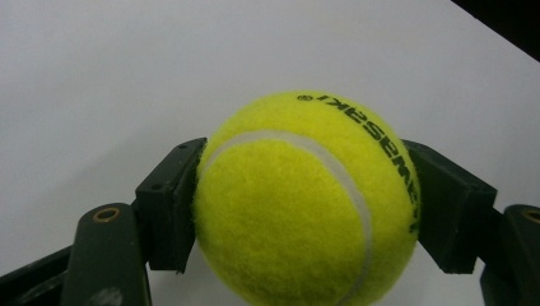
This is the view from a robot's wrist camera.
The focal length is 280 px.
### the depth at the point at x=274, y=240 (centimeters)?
5.9

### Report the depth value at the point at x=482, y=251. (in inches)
2.8

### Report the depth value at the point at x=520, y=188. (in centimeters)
19.5

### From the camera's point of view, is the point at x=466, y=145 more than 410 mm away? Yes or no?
no

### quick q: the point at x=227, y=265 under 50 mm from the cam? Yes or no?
no

